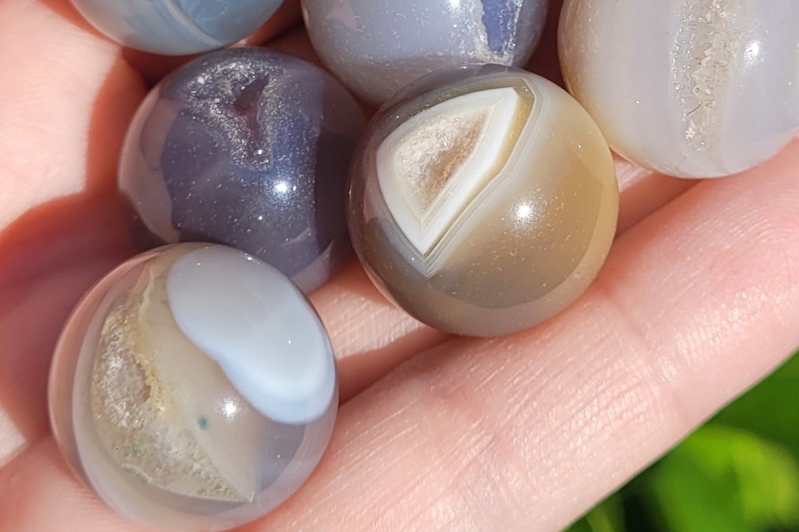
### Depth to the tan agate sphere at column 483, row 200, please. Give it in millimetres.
Roughly 143 millimetres.

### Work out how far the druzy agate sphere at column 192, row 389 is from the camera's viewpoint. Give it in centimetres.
Roughly 13.7 centimetres.

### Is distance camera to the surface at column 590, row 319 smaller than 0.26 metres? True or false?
True.

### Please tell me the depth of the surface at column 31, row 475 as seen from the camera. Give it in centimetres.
Roughly 14.7 centimetres.

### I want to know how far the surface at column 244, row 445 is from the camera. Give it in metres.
Roughly 0.138 metres.

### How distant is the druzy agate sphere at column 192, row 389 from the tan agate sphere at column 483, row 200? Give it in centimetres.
Roughly 2.9 centimetres.

